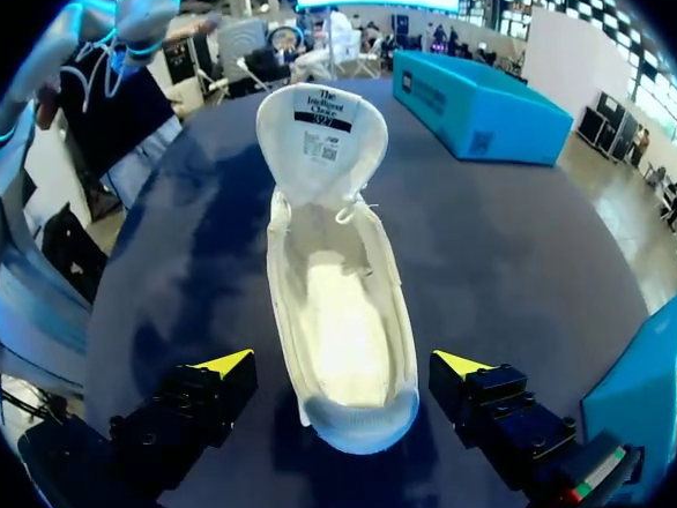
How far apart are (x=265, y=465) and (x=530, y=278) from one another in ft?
1.118

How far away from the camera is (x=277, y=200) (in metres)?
0.163

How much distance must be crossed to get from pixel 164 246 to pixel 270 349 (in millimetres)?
233

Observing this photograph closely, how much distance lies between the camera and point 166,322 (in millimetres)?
221

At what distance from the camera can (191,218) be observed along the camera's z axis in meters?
0.316

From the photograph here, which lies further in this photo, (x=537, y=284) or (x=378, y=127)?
(x=537, y=284)

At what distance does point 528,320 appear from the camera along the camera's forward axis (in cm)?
19.6

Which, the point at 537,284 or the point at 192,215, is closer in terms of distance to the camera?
the point at 537,284

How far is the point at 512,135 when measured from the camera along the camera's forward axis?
0.314m

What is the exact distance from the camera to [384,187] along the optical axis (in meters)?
0.320

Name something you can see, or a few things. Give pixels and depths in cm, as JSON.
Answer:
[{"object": "shoe", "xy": [340, 318], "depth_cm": 20.3}, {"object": "tongue", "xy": [319, 139], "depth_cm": 14.2}]

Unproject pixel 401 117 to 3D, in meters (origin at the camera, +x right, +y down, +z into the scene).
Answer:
(0.137, -0.305, 0.467)

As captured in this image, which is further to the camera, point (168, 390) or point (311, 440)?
point (311, 440)

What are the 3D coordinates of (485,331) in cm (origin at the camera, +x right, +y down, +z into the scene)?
(14.3, 7.4, 19.7)

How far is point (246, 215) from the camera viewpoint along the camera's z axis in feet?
1.009

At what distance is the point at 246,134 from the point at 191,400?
538mm

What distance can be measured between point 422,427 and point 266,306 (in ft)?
0.601

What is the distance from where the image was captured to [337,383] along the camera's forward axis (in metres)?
0.171
